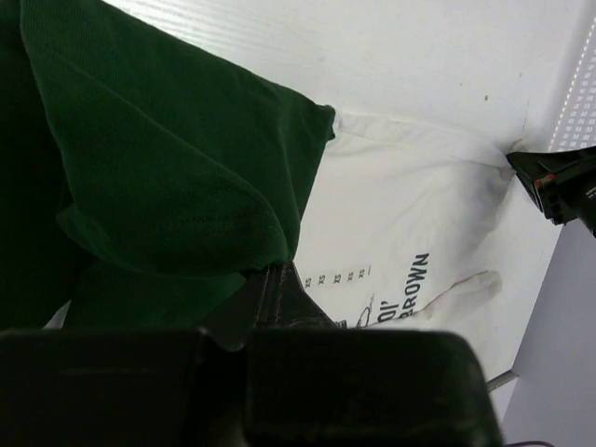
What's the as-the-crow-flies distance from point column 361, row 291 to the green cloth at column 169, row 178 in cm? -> ~28.1 cm
